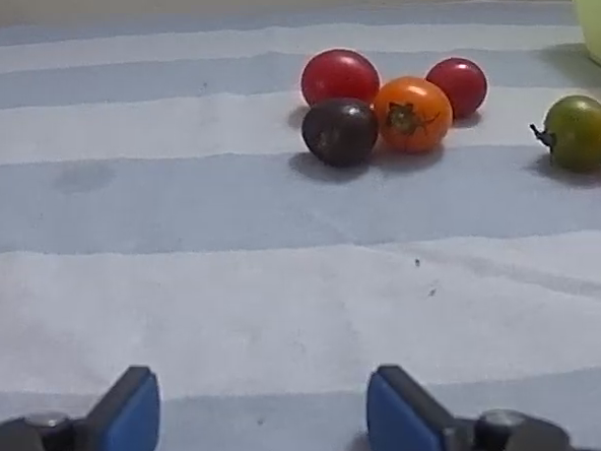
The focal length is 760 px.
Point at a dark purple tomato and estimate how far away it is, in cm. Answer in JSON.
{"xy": [337, 130], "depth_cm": 25.8}
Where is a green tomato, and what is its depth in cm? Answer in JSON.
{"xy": [580, 135], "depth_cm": 25.0}
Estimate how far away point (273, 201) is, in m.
0.247
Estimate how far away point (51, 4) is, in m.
0.479
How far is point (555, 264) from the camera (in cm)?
21.1
